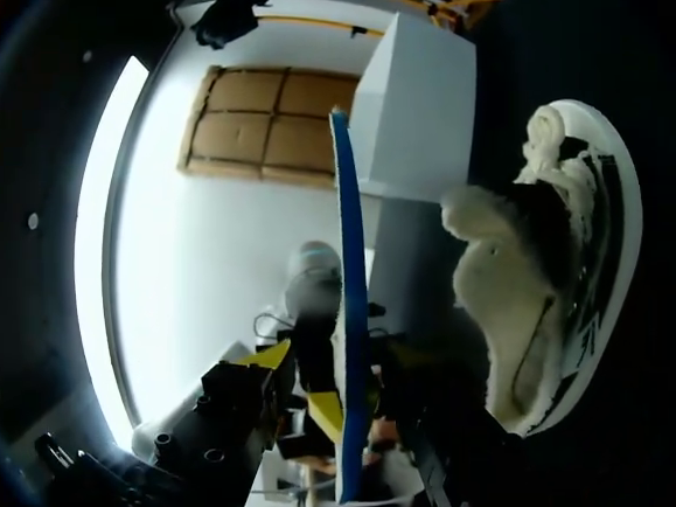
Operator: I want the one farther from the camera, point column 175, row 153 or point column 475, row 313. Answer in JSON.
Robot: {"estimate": "point column 175, row 153"}
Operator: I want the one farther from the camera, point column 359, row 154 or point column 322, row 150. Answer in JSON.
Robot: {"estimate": "point column 322, row 150"}
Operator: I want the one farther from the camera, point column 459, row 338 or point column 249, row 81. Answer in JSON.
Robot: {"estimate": "point column 249, row 81"}
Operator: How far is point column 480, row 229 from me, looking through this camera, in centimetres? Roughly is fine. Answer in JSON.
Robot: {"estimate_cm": 12}
